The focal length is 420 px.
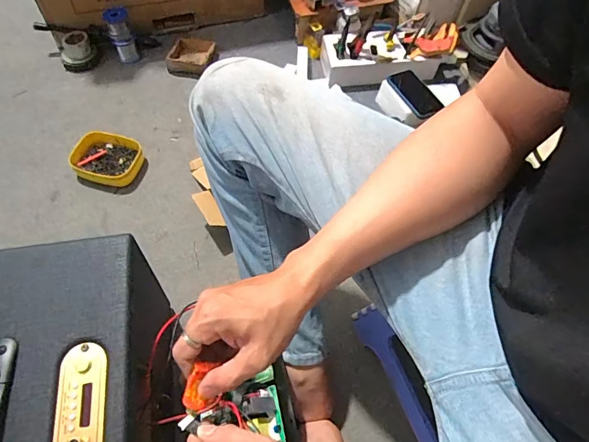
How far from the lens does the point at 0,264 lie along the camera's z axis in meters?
0.500

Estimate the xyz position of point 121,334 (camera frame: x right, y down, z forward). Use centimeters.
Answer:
(-19.5, 12.7, 46.8)

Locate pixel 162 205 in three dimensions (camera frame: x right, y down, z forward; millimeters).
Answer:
(-286, -35, 884)

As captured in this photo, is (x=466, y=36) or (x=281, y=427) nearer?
(x=281, y=427)

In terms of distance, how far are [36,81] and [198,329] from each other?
101.6 cm

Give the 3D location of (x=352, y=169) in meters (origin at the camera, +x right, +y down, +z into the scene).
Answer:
(0.061, -0.057, 0.462)

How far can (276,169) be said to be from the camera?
46.7cm

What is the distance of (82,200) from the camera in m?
0.877

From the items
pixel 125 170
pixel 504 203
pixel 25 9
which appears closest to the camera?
pixel 504 203

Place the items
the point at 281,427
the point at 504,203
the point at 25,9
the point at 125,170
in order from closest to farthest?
the point at 504,203, the point at 281,427, the point at 125,170, the point at 25,9

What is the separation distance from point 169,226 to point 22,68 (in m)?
0.685

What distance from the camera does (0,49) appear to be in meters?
1.132

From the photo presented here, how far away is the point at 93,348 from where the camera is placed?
0.460 metres

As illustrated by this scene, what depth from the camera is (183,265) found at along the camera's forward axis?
828 millimetres

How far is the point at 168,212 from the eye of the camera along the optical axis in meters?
0.875

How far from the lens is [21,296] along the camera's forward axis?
484 millimetres

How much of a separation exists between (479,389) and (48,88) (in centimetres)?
113.3

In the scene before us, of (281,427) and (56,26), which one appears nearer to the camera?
(281,427)

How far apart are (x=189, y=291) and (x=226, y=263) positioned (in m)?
0.089

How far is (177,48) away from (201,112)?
716 mm

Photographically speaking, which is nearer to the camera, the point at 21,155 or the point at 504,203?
the point at 504,203

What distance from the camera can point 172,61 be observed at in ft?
3.463

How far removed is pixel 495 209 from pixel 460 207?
41mm
